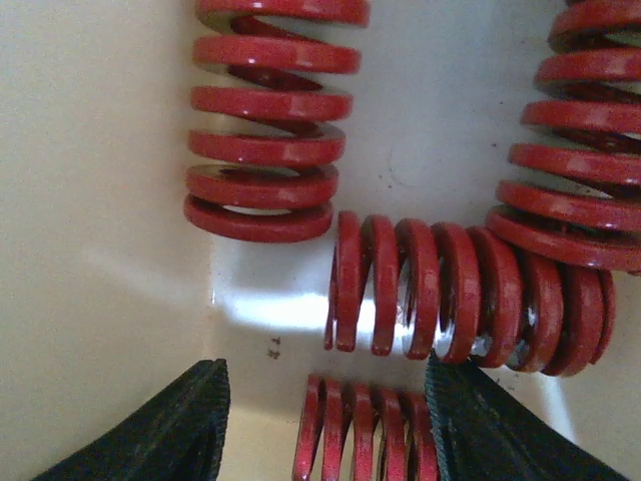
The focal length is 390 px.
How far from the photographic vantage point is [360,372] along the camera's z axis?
0.376ft

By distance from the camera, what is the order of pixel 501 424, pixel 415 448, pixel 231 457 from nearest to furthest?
pixel 501 424 < pixel 415 448 < pixel 231 457

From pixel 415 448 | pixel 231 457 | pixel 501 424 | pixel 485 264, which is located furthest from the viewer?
pixel 231 457

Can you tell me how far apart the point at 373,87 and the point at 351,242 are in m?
0.035

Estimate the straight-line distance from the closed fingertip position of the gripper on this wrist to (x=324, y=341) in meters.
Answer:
0.017

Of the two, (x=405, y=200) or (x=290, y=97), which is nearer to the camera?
(x=290, y=97)

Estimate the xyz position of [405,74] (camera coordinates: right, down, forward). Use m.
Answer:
(0.019, -0.036, 0.085)

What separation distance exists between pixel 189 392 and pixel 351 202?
0.180ft

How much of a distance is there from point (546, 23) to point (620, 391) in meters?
0.099

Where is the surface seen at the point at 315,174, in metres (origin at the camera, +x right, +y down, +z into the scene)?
(0.000, -0.013, 0.080)

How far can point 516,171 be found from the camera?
0.090 meters

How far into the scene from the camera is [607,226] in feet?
0.225

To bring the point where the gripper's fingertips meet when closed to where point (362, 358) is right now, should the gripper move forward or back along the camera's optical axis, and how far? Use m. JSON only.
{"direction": "forward", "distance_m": 0.017}

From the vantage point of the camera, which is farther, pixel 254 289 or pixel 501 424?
pixel 254 289

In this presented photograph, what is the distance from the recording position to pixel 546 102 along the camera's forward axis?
0.237ft

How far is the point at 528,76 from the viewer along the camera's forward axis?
83 millimetres

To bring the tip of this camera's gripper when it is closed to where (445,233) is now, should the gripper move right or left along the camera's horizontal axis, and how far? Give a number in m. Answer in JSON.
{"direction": "right", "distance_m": 0.027}

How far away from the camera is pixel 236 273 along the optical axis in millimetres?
107

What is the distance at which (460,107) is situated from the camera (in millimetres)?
87

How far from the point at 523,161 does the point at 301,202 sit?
0.147 feet

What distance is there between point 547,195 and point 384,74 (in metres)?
0.042

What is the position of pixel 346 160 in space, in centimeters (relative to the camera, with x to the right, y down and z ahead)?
(0.7, -1.9, 9.3)

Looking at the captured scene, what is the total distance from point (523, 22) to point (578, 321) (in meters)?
0.062

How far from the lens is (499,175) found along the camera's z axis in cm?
9.1

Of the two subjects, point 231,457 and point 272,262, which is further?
point 231,457

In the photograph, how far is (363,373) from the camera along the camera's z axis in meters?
0.115

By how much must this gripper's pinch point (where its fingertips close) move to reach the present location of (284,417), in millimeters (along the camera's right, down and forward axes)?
(-11, 23, 27)
